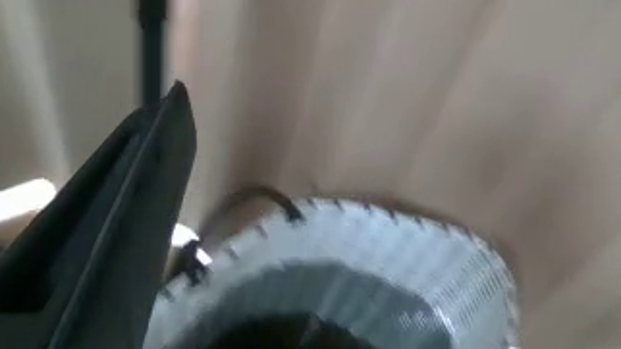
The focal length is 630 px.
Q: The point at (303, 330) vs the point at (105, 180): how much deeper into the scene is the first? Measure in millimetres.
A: ~859mm.
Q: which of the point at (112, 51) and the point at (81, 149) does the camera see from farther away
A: The point at (81, 149).
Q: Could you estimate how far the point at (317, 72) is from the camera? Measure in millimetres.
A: ~713mm.
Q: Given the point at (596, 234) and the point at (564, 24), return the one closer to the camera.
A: The point at (564, 24).
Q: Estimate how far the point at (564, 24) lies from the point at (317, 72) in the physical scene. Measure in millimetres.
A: ~278mm.
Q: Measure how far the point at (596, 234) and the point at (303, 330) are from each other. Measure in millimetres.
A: ~473mm.
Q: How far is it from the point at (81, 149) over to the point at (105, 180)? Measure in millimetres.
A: ~837mm.
